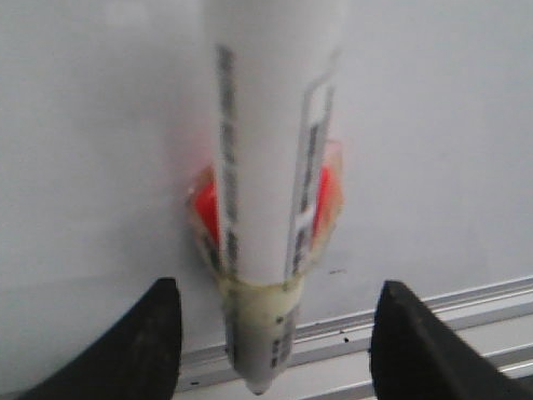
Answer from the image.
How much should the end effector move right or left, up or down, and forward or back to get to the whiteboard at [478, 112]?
4.1 centimeters right, 4.4 centimeters up and 0.8 centimeters forward

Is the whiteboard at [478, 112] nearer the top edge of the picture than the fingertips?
yes

